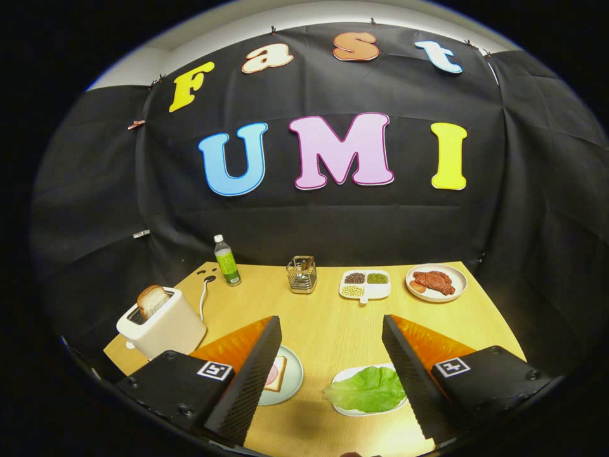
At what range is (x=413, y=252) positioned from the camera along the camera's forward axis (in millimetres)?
756

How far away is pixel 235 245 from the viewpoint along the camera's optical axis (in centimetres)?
92.0

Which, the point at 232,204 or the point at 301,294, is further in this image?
the point at 232,204

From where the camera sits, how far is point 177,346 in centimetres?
32.6

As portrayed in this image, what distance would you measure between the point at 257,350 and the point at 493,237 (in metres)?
1.07

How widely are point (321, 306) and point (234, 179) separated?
0.64 m

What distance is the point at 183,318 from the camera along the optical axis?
0.39 metres

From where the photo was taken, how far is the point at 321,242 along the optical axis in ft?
2.70

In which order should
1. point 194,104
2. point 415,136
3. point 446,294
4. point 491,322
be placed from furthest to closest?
point 194,104 > point 415,136 > point 446,294 > point 491,322

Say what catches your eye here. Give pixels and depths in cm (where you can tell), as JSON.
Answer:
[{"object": "toaster", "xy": [166, 326]}, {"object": "leafy greens", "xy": [369, 389]}, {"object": "bread", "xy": [280, 369], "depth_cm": 31.8}]

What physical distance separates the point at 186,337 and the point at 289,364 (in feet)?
0.84

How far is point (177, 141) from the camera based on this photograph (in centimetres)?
80.7

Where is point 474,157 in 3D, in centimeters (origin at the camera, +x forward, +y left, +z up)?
(58.5, -66.7, 34.6)

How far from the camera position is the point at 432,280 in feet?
1.71

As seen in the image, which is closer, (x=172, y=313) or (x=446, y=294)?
(x=172, y=313)

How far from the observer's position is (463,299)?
0.43 m

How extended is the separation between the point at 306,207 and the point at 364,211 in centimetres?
21.8

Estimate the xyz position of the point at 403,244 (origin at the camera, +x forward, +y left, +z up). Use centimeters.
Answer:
(75.6, -38.9, -7.2)
